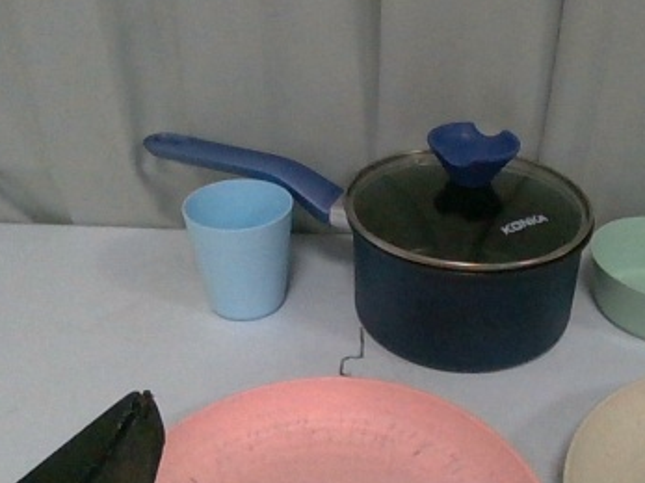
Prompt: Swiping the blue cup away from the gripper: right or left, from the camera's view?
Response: Left

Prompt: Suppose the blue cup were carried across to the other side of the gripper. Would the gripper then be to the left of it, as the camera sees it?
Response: Yes

